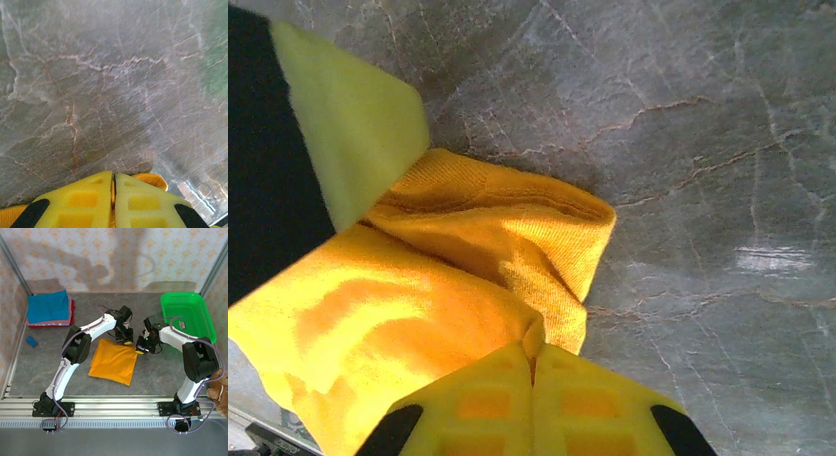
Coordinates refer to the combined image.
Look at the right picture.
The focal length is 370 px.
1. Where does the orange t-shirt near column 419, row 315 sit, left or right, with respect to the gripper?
Left, I think.
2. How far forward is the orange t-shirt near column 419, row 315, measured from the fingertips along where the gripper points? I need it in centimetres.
It's 2.8 centimetres.
